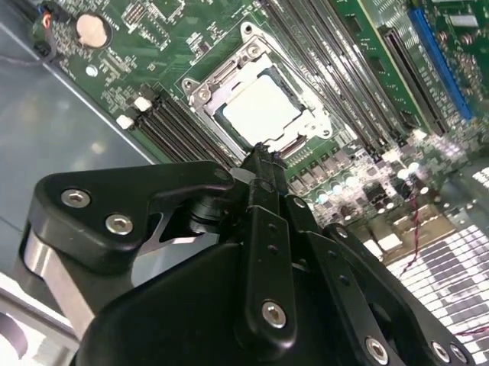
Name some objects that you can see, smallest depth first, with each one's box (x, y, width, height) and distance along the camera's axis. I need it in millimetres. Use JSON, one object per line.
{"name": "blue connector slot", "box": [408, 8, 66, 112], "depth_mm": 186}
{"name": "black RAM slot", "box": [381, 28, 68, 108], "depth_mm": 213}
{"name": "green motherboard", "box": [53, 0, 436, 224], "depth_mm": 219}
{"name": "red wire", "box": [400, 195, 20, 83], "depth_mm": 254}

